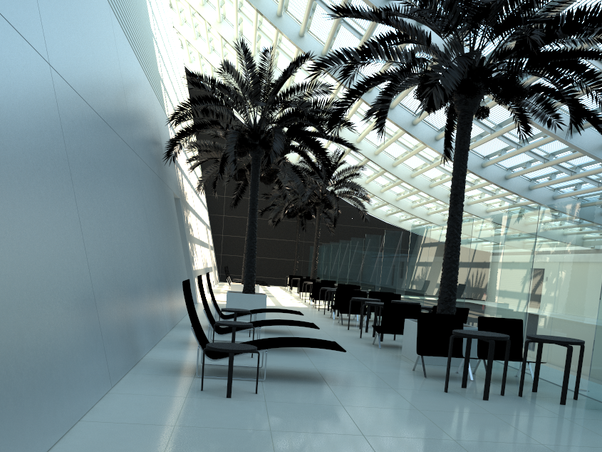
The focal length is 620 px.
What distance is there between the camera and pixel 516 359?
9.17 metres

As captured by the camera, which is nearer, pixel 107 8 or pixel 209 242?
pixel 107 8

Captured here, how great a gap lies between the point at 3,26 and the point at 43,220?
1.51 m

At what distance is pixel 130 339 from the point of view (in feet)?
25.7

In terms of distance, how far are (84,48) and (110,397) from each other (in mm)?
4764

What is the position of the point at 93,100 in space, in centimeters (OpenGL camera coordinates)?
(-269, 159, -846)

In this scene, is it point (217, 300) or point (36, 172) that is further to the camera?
point (217, 300)

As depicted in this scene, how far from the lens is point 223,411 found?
5.73 m

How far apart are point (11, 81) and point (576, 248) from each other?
24.0ft

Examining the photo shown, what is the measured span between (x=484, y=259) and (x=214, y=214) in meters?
29.7

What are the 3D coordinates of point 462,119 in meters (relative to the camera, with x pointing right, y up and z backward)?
(2.62, 1.68, -10.65)

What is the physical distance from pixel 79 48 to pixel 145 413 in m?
4.91

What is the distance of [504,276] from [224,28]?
2132 centimetres

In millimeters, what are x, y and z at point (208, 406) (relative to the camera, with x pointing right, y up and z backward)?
(-908, -1747, -5858)

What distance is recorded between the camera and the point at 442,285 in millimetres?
10484

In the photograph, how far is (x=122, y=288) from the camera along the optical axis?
26.2 ft

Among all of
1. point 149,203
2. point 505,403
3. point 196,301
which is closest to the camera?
point 505,403

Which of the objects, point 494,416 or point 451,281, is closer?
point 494,416

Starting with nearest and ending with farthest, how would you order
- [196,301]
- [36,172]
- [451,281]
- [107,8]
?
[36,172] < [451,281] < [107,8] < [196,301]

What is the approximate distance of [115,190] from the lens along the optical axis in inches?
347

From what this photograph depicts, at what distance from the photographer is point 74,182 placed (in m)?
6.53

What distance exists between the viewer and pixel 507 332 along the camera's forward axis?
9.30 m

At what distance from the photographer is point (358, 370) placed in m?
8.77
